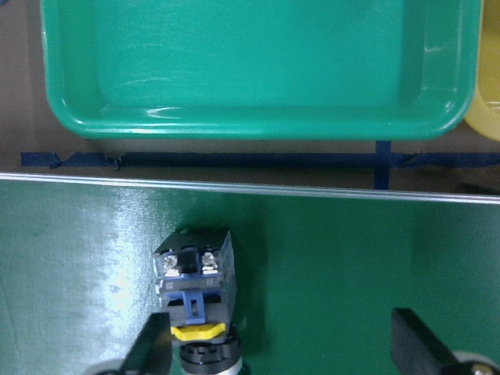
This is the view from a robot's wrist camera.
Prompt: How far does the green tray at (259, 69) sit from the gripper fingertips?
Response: Roughly 152 mm

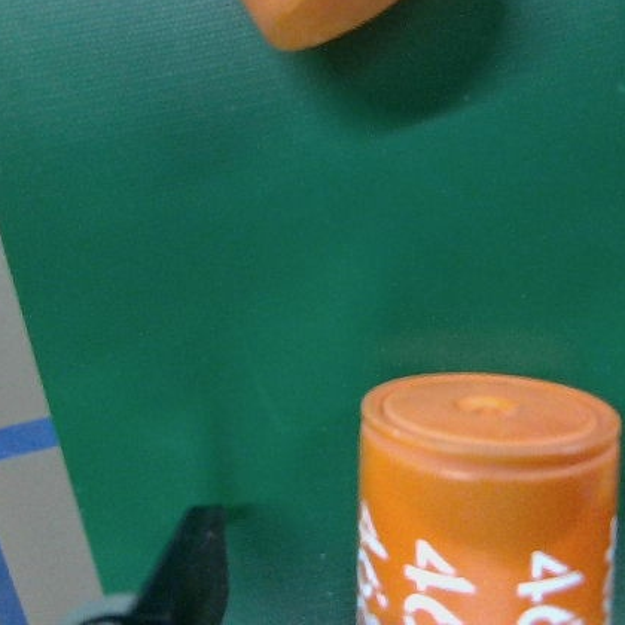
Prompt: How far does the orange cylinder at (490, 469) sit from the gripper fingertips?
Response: Roughly 61 mm

